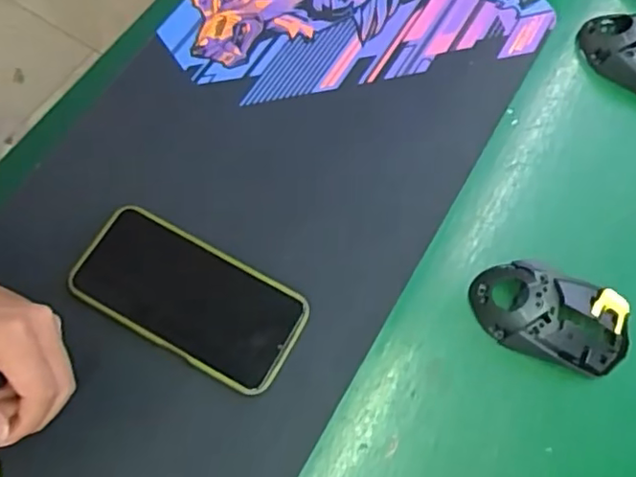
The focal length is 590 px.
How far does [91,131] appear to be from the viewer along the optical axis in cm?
48.2

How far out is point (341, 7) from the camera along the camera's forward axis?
544mm

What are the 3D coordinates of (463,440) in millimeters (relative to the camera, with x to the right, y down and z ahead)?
(104, 144, 423)

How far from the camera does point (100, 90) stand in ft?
1.637

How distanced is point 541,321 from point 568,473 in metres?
0.108

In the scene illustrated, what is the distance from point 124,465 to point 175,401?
0.171 feet

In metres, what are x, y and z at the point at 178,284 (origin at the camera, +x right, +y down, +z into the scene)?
(-0.101, 0.034, 0.431)

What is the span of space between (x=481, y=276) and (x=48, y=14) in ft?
4.486

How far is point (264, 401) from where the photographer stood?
0.419 metres

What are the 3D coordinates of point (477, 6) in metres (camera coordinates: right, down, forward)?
(0.148, -0.216, 0.550)

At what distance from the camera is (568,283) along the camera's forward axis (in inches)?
17.16

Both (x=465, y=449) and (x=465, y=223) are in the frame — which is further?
(x=465, y=223)

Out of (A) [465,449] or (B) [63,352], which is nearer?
(B) [63,352]

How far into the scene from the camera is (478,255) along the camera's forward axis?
471mm

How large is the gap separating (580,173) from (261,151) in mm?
272

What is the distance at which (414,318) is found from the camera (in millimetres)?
449

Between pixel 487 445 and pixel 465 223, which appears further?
pixel 465 223

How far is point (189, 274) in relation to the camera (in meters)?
0.434

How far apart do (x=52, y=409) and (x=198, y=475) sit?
0.344 feet

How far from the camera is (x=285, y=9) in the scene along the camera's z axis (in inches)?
21.31

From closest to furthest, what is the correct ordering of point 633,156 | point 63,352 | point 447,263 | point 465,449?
point 63,352, point 465,449, point 447,263, point 633,156

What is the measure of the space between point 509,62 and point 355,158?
16.8 centimetres

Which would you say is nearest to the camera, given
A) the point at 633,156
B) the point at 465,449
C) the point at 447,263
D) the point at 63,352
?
the point at 63,352
